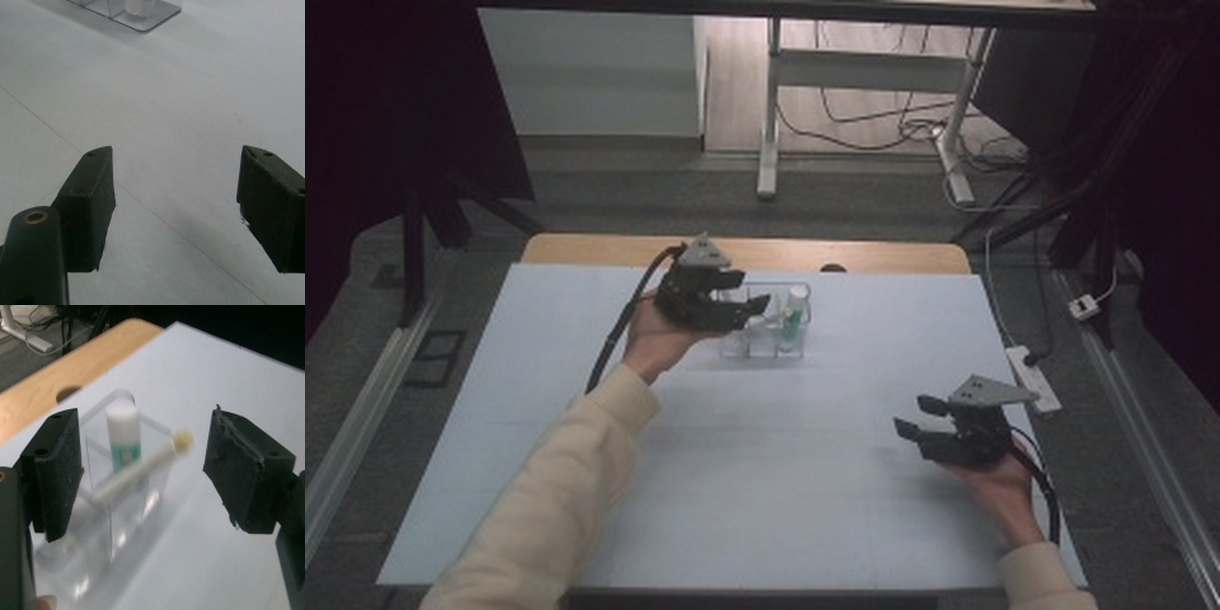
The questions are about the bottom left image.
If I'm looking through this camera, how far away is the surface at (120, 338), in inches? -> 19.5 in.
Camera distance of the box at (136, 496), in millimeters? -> Around 190 mm.
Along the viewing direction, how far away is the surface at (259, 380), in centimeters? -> 41.9 cm.
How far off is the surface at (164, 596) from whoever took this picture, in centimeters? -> Roughly 22.1 cm.
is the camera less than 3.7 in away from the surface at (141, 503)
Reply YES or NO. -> NO
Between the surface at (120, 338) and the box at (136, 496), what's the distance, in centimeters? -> They're about 39.4 cm apart.
